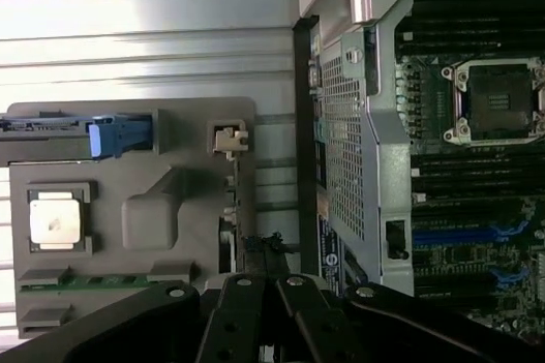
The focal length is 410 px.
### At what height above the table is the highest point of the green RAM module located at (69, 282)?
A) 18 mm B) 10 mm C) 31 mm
C

